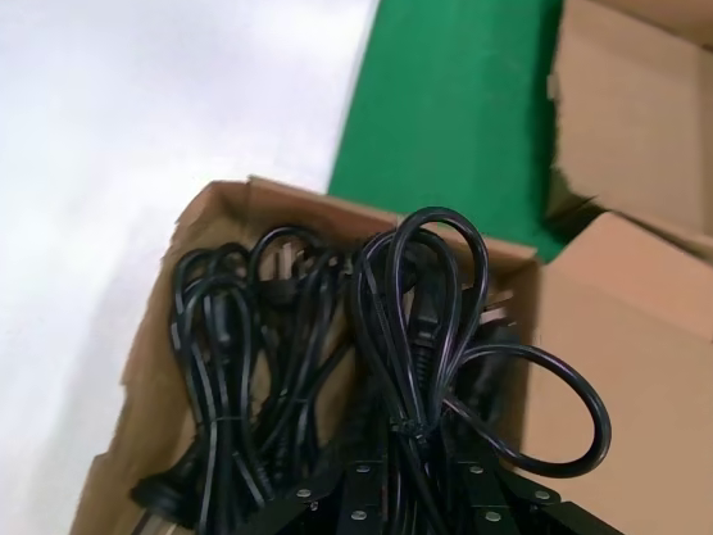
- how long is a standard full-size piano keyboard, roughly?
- A full 88-key piano keyboard is about 1.2 m long.
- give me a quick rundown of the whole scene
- An open cardboard box holds several coiled black power cords, with dark gripper parts at the bottom edge around one bundle. More cardboard is on the right, and a flat green area and a white surface are behind.
- How far off is the spot at pixel (x=709, y=530) from whoever took this picture? Round it.
- approx. 0.32 meters
- Depth reading at the point located at (x=658, y=87)? Round it.
- approx. 0.44 meters
- Can you see whether the plug located at (x=153, y=504) or the spot at pixel (x=58, y=358) is farther from the camera?
- the spot at pixel (x=58, y=358)
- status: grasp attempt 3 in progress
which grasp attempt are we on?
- attempt 3
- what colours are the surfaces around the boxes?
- white and green
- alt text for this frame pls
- A gripper at a cardboard box of bundled black power cords, with one bundle raised near the front.
